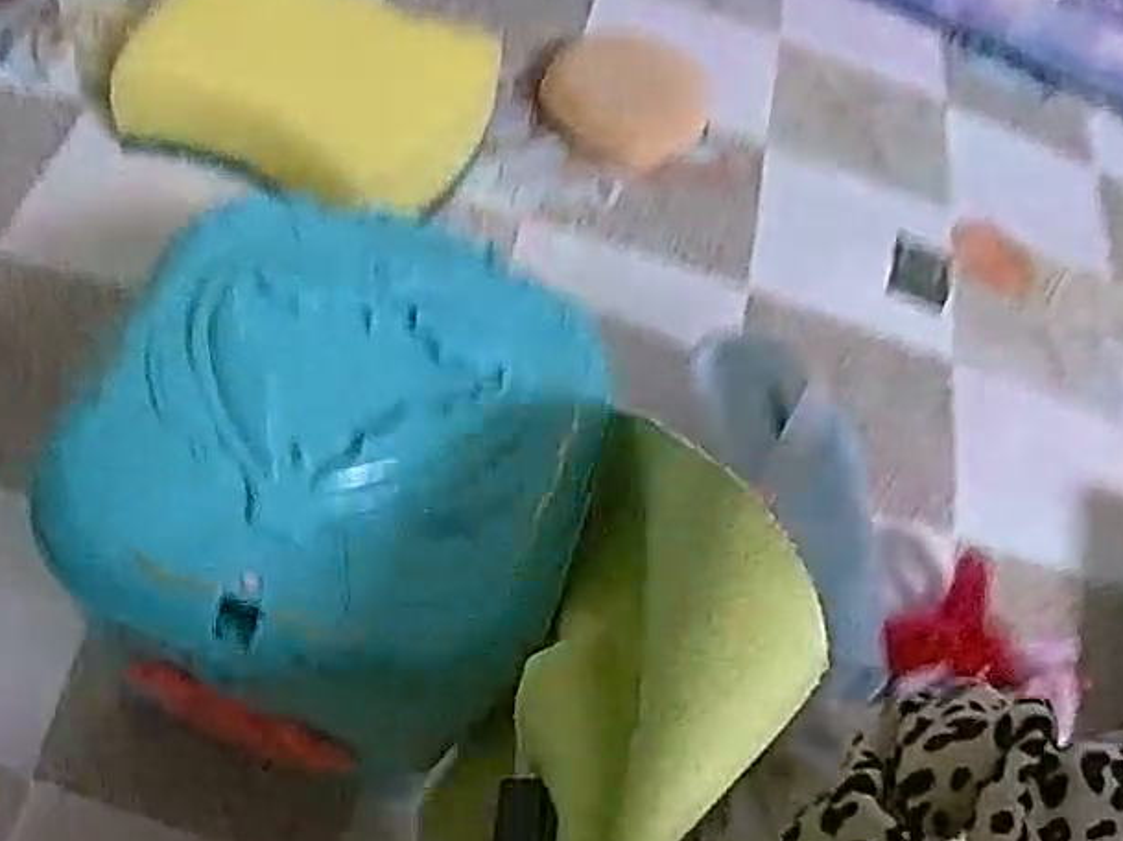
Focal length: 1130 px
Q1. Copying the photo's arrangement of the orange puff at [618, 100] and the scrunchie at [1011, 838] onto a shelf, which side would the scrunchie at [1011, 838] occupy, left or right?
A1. right

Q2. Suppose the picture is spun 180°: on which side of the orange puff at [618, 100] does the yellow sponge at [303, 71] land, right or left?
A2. right

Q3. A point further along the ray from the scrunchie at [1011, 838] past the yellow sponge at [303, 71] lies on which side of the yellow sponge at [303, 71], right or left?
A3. left

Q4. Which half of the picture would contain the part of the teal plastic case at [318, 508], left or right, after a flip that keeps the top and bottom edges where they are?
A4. right

